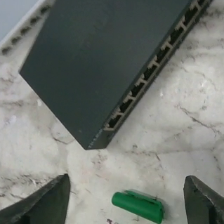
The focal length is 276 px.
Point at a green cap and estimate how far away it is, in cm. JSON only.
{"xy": [137, 206], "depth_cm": 20.1}
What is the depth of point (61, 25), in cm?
21.1
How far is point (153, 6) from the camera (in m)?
0.17
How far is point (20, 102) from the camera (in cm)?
27.5
